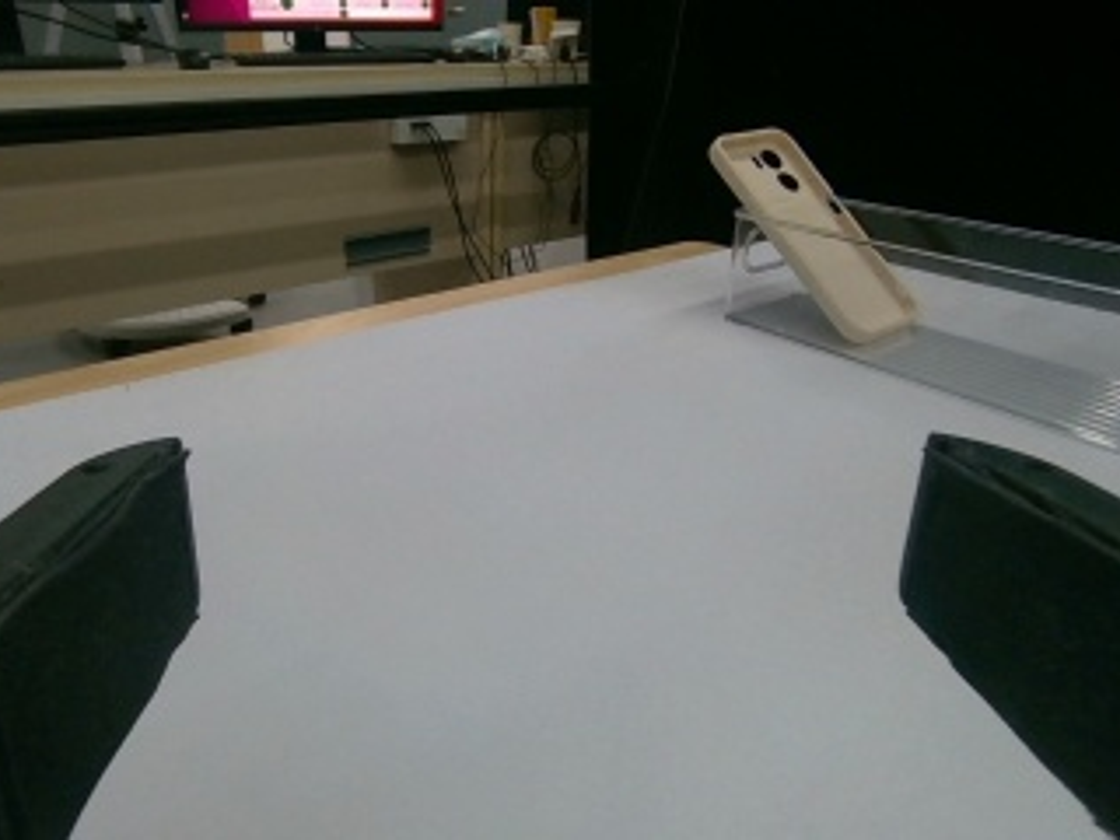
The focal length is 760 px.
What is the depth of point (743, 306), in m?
0.53
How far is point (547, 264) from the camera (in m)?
1.93
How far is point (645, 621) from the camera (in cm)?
25.2
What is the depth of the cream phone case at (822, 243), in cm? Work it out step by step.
Actual size ≈ 17.1 cm
Endpoints: (740, 135), (890, 333)
Size in pixels = √((890 - 740)² + (333 - 135)²) = 248 px
Depth = focal length · actual size / size in pixels = 760 · 17.1 / 248 = 52.4 cm
